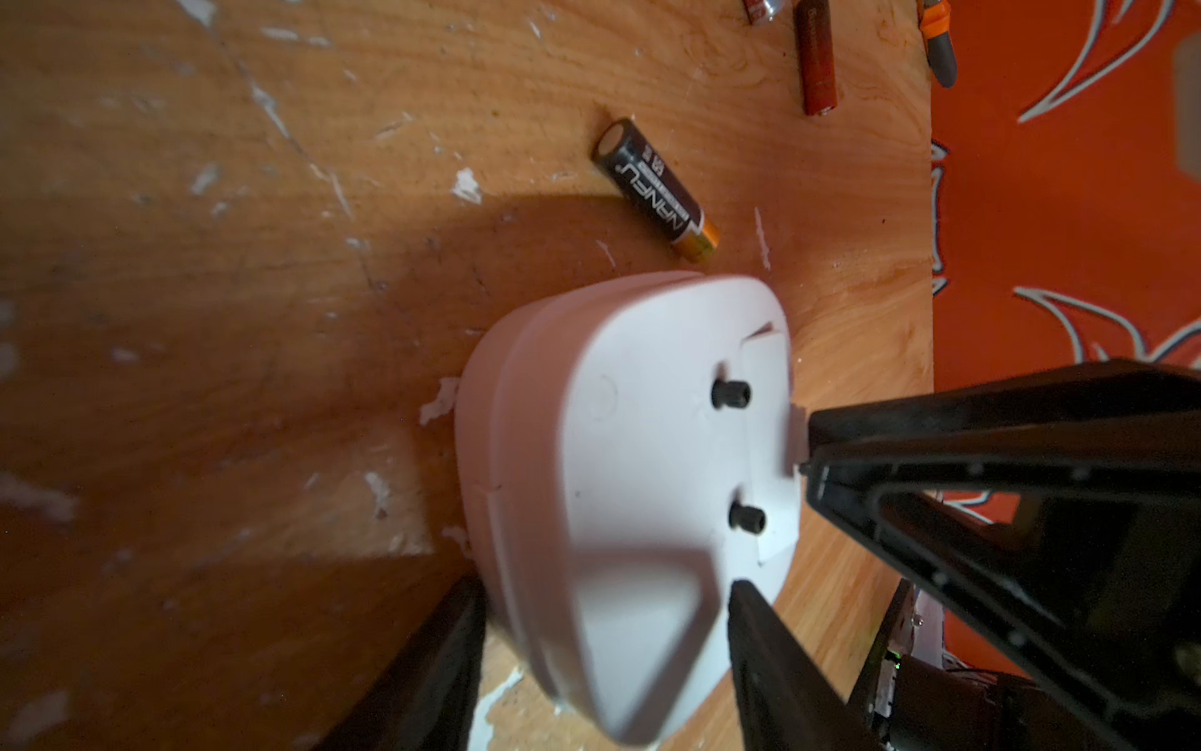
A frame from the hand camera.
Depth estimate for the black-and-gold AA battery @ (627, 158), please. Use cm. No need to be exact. Maybe 11 cm.
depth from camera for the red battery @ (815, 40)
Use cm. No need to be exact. Close to 20 cm.
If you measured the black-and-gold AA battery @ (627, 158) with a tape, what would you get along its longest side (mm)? Around 49 mm long.
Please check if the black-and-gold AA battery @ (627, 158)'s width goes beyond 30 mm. nope
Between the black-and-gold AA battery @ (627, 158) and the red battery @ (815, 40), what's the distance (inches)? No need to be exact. I'd say 6 in.
